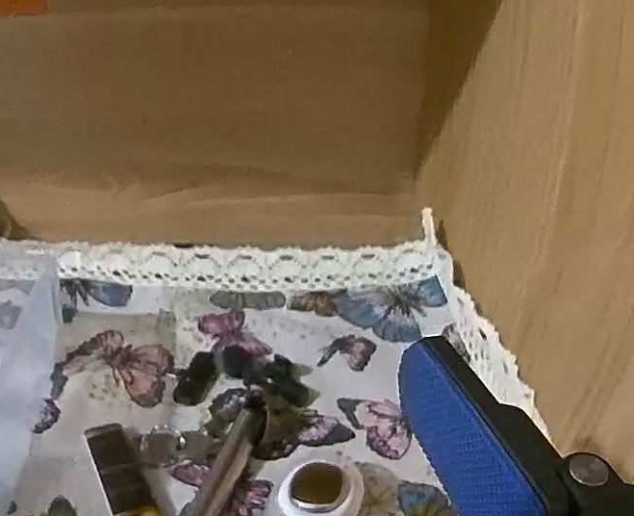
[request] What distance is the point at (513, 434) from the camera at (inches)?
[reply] 3.5 inches
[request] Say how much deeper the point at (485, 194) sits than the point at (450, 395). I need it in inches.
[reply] 11.1 inches
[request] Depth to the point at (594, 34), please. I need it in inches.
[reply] 9.7 inches
